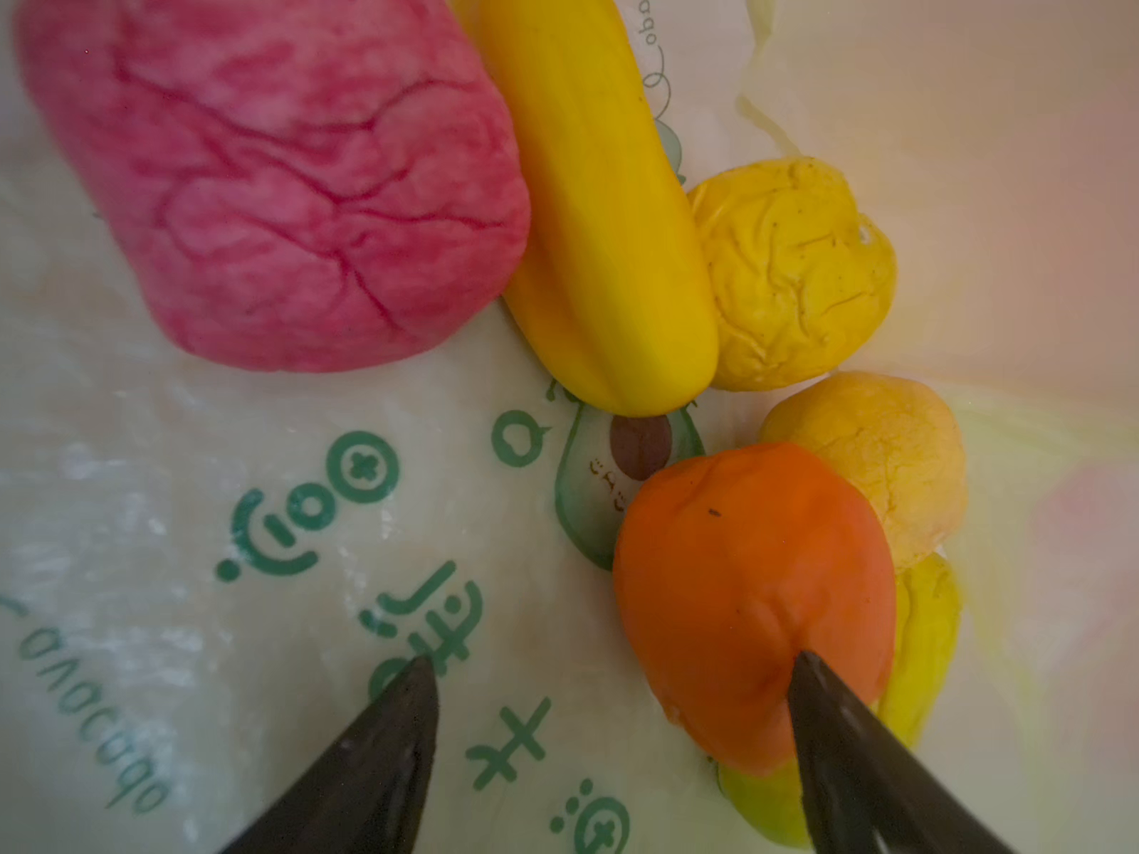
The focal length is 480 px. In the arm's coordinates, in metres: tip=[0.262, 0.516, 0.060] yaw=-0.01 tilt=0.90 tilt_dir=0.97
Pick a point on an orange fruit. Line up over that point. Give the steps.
Orange fruit: at (749, 591)
Going straight down, the gripper lands at: (516, 642)
Gap right in the image ≈ 0.025 m
Gap up in the image ≈ 0.015 m
Image right, in the arm's axes = (cos(yaw), sin(yaw)) = (cos(-0.01), sin(-0.01)) = (1.000, -0.010)
Image up, in the arm's axes = (-sin(yaw), cos(yaw)) = (0.010, 1.000)
Move = gap right × image right + gap up × image up = 0.025 × (1.000, -0.010) + 0.015 × (0.010, 1.000) = (0.025, 0.015) m
Goal = tip + move = (0.262, 0.516) + (0.025, 0.015) = (0.287, 0.531) m
Length of the move = √(0.025² + 0.015²) = 0.029 m
Already lined up (within 0.02 m)? 0.029 ≥ 0.02, so no
